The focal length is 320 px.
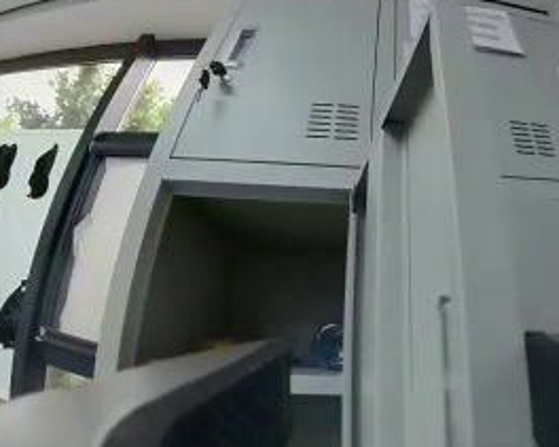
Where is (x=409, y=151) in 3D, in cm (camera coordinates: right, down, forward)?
(8.6, -5.0, 20.3)

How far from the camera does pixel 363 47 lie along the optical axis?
1.474 feet

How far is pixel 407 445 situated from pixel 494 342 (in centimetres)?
9.6

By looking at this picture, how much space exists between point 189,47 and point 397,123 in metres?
1.699

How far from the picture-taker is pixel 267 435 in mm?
81

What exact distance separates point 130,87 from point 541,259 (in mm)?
1810

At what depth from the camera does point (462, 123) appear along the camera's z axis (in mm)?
90

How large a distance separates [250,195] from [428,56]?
30.1 centimetres

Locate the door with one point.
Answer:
[443,346]

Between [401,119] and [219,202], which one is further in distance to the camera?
[219,202]

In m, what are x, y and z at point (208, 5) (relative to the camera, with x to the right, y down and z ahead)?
(-0.399, -0.983, 1.389)

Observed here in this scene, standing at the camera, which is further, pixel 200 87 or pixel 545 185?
pixel 200 87

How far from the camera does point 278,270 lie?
71.8 cm

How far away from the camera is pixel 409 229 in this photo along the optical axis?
0.147 metres

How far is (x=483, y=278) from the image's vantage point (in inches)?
3.02

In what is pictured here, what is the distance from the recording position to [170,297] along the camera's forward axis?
458mm

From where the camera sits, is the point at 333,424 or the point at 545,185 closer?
the point at 545,185

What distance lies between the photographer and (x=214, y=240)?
0.609m
